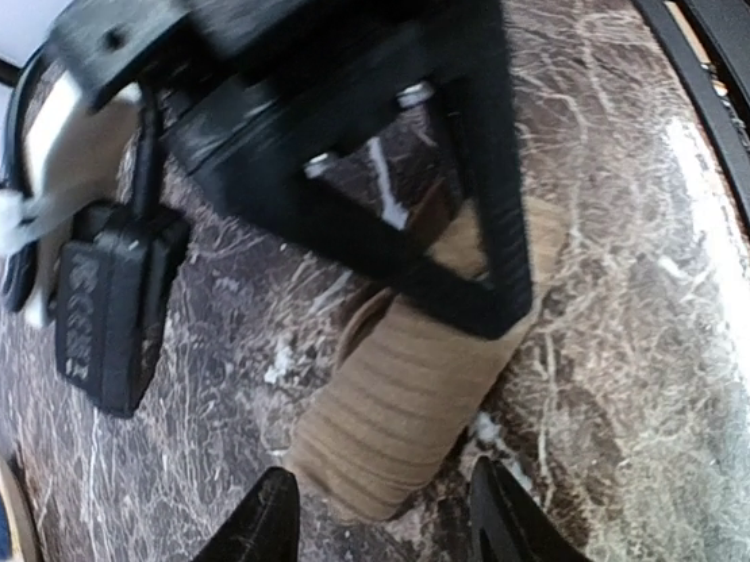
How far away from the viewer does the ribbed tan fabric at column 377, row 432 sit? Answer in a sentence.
In camera coordinates, the ribbed tan fabric has a depth of 11.5cm.
